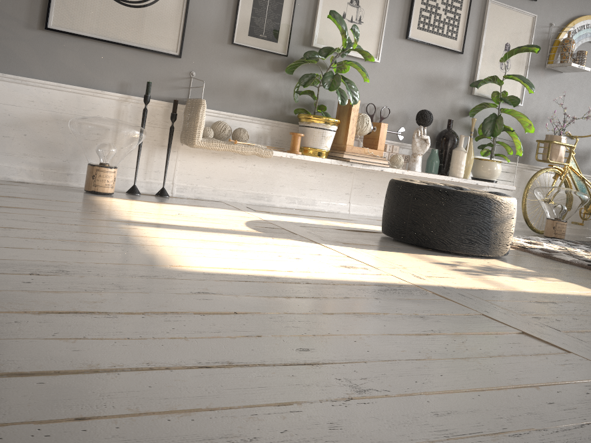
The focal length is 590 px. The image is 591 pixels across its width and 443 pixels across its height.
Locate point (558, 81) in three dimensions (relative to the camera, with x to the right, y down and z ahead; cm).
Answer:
(240, -128, 528)

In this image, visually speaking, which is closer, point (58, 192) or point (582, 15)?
point (58, 192)

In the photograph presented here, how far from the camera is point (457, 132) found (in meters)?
4.85

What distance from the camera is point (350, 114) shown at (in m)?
4.06

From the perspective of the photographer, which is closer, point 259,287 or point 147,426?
point 147,426

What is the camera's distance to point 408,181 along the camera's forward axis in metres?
3.23

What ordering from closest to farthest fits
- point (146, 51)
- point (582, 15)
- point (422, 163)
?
point (146, 51), point (422, 163), point (582, 15)

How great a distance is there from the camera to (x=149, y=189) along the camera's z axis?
12.3 ft

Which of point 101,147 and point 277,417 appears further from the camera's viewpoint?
point 101,147

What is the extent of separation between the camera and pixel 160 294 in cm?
152

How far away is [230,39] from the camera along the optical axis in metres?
3.83

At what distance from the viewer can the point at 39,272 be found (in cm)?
157

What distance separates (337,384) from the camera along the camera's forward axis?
1127 millimetres

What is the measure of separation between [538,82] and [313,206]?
248cm

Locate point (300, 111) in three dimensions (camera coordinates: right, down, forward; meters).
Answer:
(0.04, -0.76, 4.02)

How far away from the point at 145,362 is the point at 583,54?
5217mm

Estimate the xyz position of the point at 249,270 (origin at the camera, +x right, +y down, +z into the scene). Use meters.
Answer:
(-0.15, 0.16, 1.98)

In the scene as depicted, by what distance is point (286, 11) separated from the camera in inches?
156

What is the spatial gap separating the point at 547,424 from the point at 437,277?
1.30m

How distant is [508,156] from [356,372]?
441 centimetres

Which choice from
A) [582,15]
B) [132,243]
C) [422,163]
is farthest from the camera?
[582,15]

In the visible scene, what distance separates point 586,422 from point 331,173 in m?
3.33

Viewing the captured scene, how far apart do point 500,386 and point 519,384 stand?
5 centimetres
